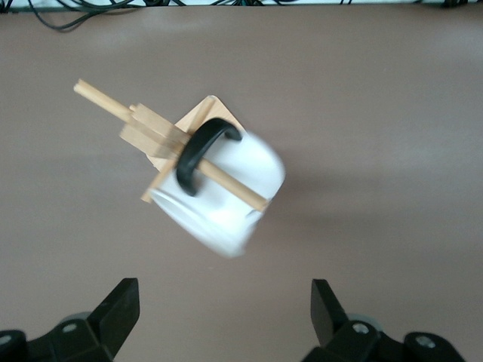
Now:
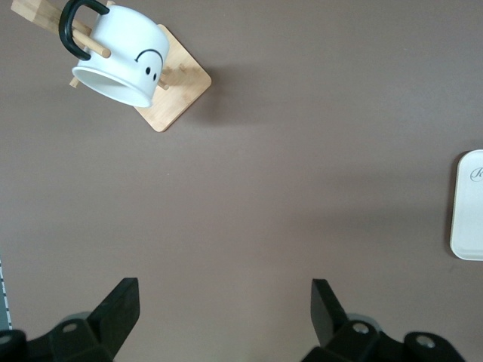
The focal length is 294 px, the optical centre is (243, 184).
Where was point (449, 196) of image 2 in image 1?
out of view
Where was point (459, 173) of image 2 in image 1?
out of view
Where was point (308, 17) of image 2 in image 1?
[379, 100]
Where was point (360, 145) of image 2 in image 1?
[432, 240]
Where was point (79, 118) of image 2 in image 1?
[100, 197]
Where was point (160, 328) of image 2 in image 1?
out of view
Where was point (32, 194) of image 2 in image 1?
[26, 289]
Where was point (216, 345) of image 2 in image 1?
out of view
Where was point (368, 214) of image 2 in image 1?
[440, 316]
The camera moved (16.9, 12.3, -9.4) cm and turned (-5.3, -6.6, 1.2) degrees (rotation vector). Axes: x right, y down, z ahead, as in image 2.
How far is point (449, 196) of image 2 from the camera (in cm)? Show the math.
Same point in image 1: out of view, so can't triangulate
Depth ~ 57.7 cm
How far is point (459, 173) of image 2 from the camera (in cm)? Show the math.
Same point in image 1: out of view, so can't triangulate
Depth ~ 56.3 cm
